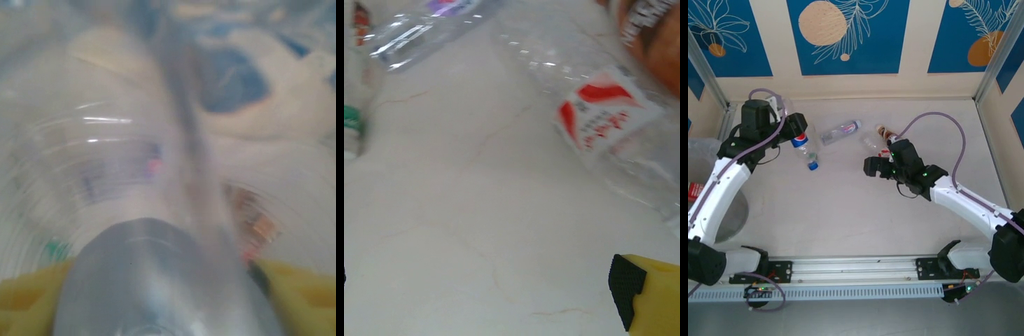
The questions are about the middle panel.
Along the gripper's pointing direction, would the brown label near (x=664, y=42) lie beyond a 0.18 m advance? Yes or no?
No
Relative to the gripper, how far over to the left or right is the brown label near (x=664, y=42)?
Estimate: 12.7 cm right.
